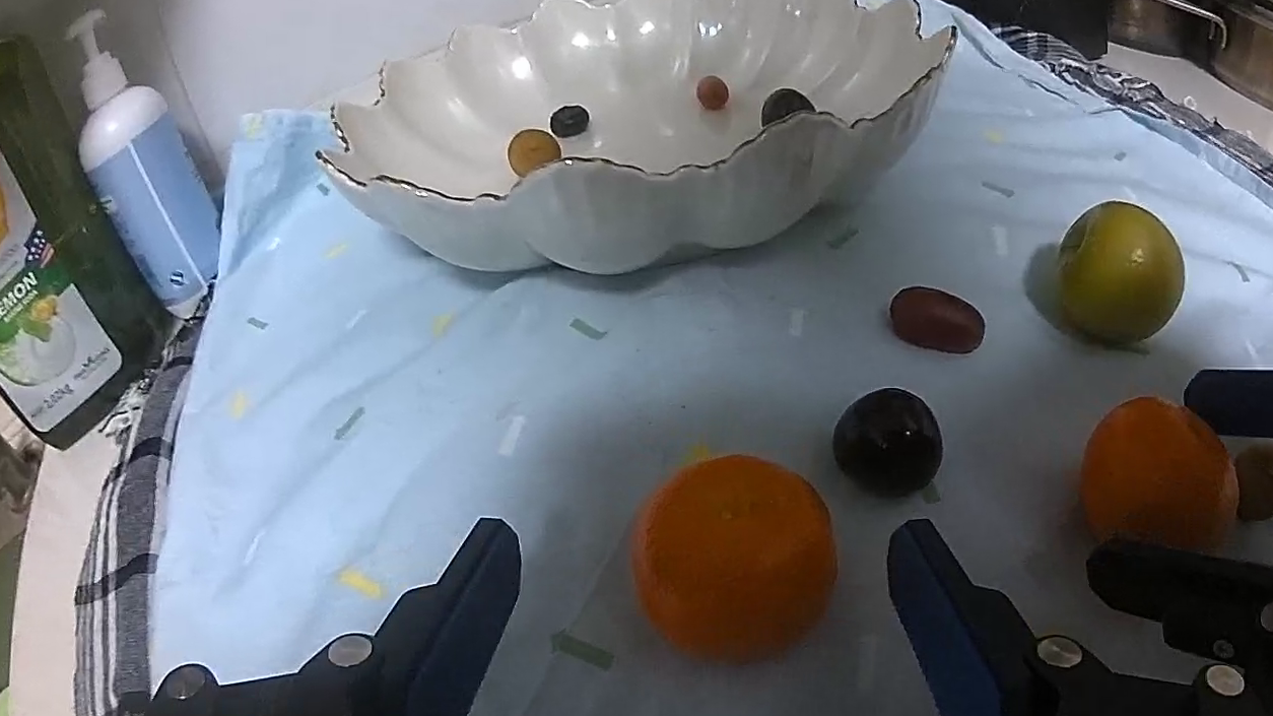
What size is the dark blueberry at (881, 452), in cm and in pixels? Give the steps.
Real size ≈ 2.6 cm
Edge pixels: (854, 480), (928, 406)
Size in the image = √((928 − 854)² + (480 − 406)²) = 105 px
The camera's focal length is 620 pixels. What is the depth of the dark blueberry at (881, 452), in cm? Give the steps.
Depth = focal length × real size ÷ size in the image = 620 × 2.6 ÷ 105 = 15.4 cm
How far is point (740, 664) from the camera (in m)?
0.129
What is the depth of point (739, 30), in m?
0.340
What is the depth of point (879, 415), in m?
0.150
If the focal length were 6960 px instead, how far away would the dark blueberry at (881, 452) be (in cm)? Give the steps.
Depth = focal length × real size ÷ size in the image = 6960 × 2.6 ÷ 105 = 172.3 cm
